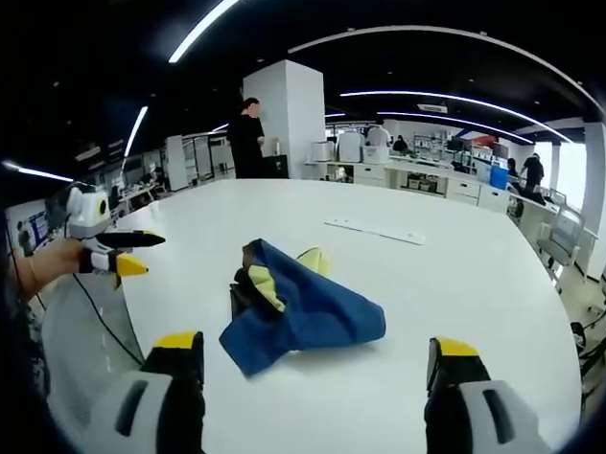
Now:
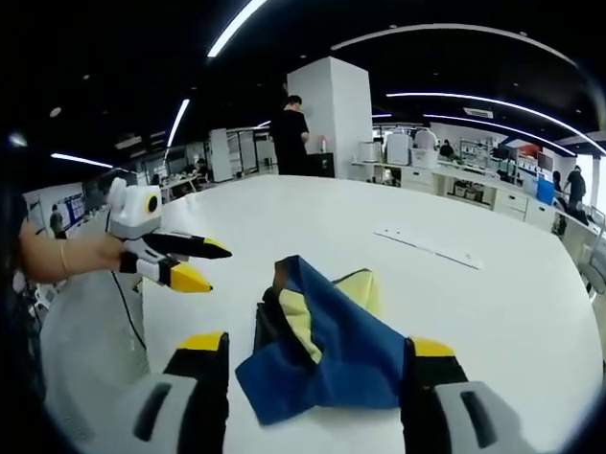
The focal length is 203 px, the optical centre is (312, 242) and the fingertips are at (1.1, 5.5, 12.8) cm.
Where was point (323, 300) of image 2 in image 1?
[283, 269]
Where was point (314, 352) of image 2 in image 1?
[279, 306]
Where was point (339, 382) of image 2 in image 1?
[304, 327]
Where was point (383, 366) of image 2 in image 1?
[336, 312]
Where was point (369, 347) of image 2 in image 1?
[323, 298]
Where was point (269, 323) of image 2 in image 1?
[242, 296]
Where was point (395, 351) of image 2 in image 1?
[344, 300]
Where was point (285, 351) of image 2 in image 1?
[258, 314]
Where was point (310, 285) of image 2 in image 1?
[272, 260]
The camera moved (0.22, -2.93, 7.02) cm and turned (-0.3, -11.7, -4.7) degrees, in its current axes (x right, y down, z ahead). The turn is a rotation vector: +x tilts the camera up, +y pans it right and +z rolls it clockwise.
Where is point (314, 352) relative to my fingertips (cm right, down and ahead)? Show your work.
In image 1: (279, 306)
Lens distortion: too large to triangulate
Estimated depth ≈ 17.1 cm
Right of the camera ≈ 0.1 cm
Down from the camera ≈ 10.4 cm
Offset = (right, down, depth) − fingertips = (0.1, 10.4, 17.1) − (1.1, 5.5, 12.8) = (-1.0, 4.9, 4.3) cm
If I closed now, would that point be between the fingertips? no
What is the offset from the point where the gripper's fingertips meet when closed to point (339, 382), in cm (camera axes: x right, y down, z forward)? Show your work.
In image 1: (304, 327)
Lens distortion: too large to triangulate
Estimated depth ≈ 15.2 cm
Right of the camera ≈ 2.5 cm
Down from the camera ≈ 12.8 cm
Offset = (right, down, depth) − fingertips = (2.5, 12.8, 15.2) − (1.1, 5.5, 12.8) = (1.4, 7.3, 2.4) cm
If I closed now, would that point be between the fingertips? no
